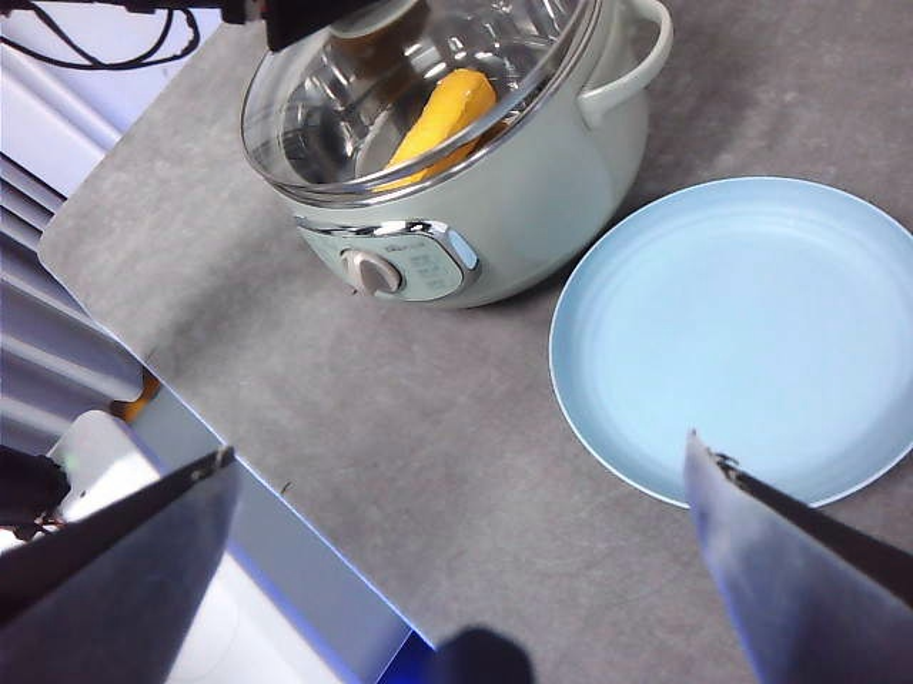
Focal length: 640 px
The lid near (327, 113), left or right of the fingertips, and how much? A rough figure will do. Don't use digits.
Left: ten centimetres.
The steamer near (527, 184), left or right of the fingertips, and how much? A rough figure will do. Don't use digits.
Right: three centimetres.
What offset, measured in the gripper's frame, separates the fingertips from the corn near (442, 113)? A rough figure will do. Don't use digits.
Left: two centimetres, up: six centimetres, forward: thirty-four centimetres.
What's the distance from my viewpoint to the lid near (327, 113)? A rough figure will do. Don't use digits.
Forty-seven centimetres.
